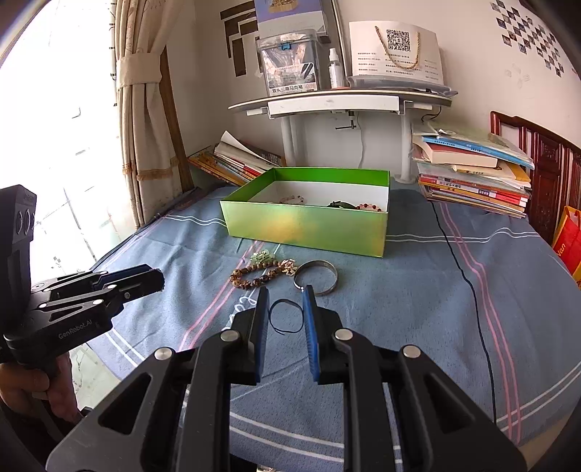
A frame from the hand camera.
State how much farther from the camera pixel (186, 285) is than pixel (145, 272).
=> Approx. 15.5 cm
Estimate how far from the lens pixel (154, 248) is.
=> Approx. 41.7 cm
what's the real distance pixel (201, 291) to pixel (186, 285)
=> Approx. 3.4 cm
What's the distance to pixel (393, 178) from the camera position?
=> Approx. 59.8 cm
